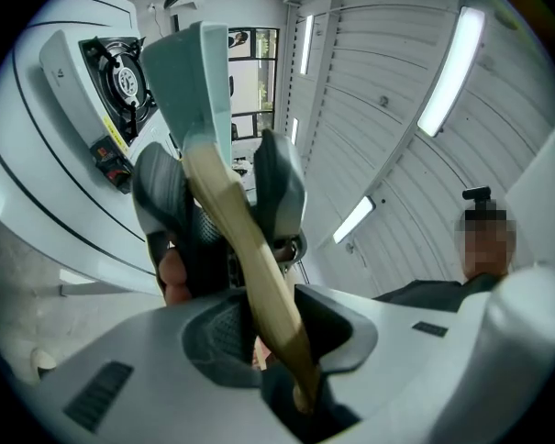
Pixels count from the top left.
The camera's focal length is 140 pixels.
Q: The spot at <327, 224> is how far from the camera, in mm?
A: 3019 mm
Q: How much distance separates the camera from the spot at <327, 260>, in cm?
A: 338 cm
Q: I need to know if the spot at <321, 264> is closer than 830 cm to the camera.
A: yes
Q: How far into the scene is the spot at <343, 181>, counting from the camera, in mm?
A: 2266 mm
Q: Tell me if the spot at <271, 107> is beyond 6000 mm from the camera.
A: no
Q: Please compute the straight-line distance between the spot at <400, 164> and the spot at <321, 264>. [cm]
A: 318 cm
